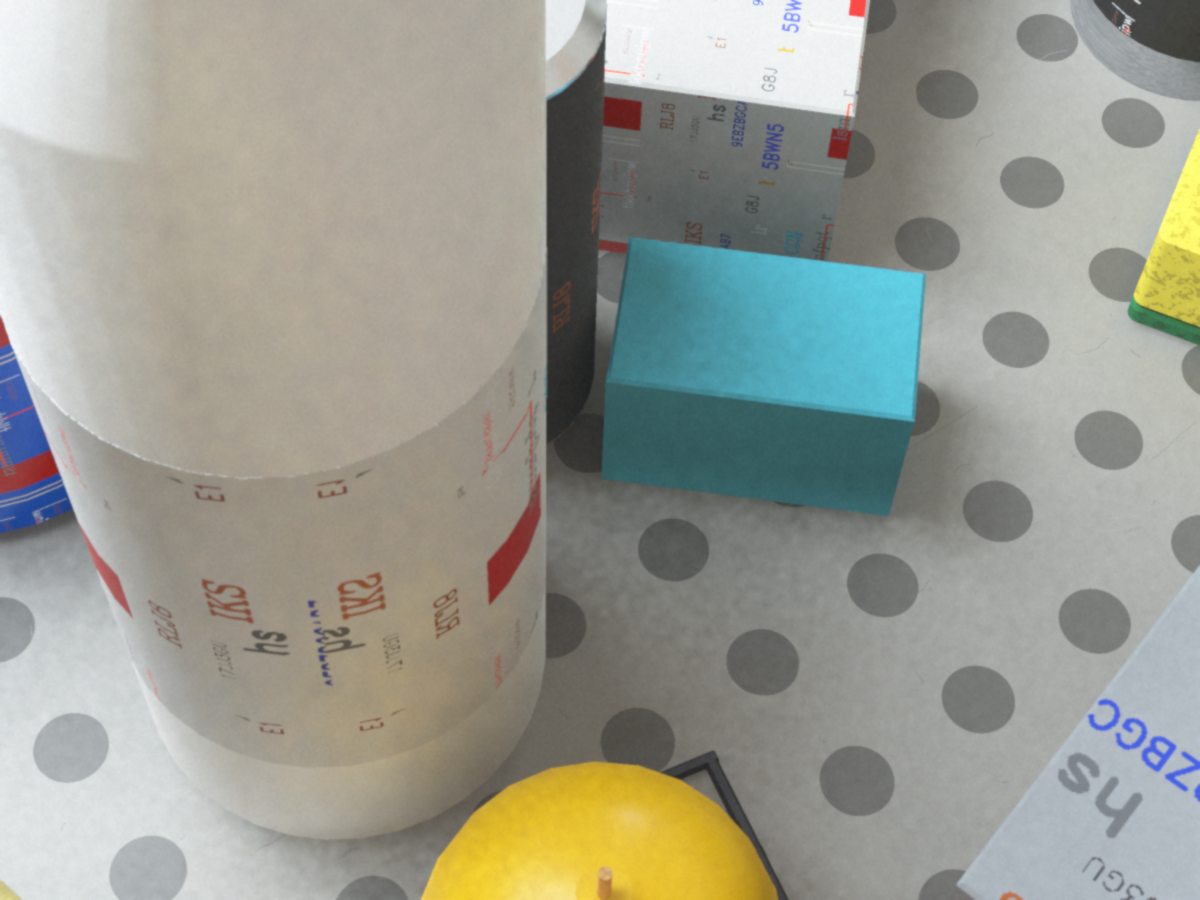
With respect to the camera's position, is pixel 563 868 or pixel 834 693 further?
pixel 834 693

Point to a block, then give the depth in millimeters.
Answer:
(762, 376), 483 millimeters

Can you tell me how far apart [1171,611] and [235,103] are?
0.21 meters

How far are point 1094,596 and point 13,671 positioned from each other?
0.24 metres

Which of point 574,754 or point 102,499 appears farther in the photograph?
point 574,754

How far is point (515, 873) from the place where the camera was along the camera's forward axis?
40.8cm

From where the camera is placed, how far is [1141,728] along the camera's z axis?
388 mm

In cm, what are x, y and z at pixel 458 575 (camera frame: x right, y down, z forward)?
(-2.5, 2.2, 39.4)

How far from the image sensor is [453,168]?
0.30 m

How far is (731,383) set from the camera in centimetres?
48.2

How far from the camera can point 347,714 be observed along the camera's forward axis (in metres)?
0.42

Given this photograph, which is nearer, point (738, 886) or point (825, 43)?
point (738, 886)

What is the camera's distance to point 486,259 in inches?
12.75

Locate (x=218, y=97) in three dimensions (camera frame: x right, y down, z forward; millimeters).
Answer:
(-46, -42, 270)

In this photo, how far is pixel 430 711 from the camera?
432 millimetres

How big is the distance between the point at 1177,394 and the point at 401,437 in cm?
25.5

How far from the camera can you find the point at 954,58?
0.58m

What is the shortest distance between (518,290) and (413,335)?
1.06 inches
